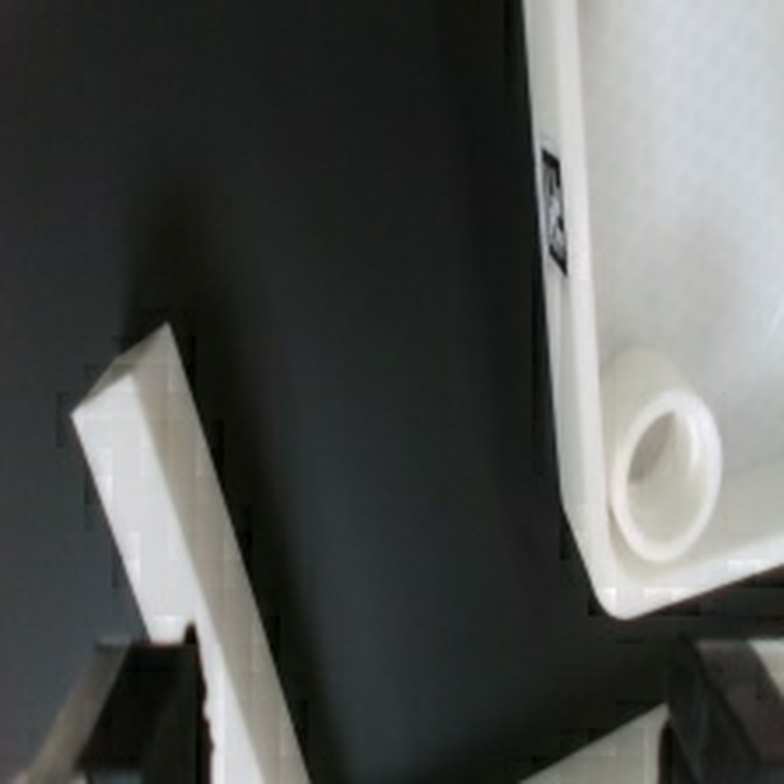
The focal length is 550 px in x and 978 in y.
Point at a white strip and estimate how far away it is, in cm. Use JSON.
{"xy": [141, 432], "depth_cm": 16.3}
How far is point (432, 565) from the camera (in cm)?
21.2
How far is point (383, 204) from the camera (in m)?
0.184
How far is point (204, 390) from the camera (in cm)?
19.6
